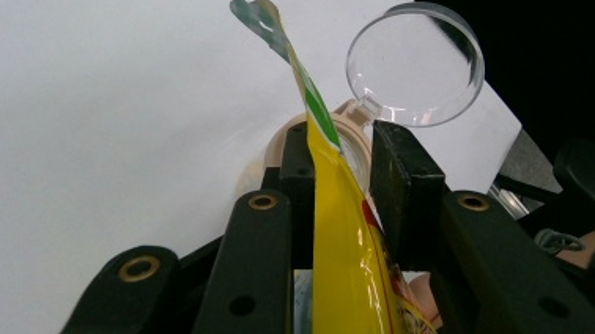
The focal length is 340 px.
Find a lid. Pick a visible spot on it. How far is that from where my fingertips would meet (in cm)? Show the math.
Where the fingertips would meet: at (342, 151), depth ≈ 11.2 cm
Lid: at (414, 59), depth ≈ 20.3 cm
Forward = object depth − fingertip depth = 20.3 − 11.2 = 9.1 cm
Right of the fingertips ≈ 5.1 cm
Down from the fingertips ≈ -5.3 cm
Distance = √(forward² + right² + down²) = √(9.1² + 5.1² + (-5.3)²) = 11.7 cm
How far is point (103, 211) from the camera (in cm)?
24.0
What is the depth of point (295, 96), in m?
0.338
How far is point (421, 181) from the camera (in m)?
0.077
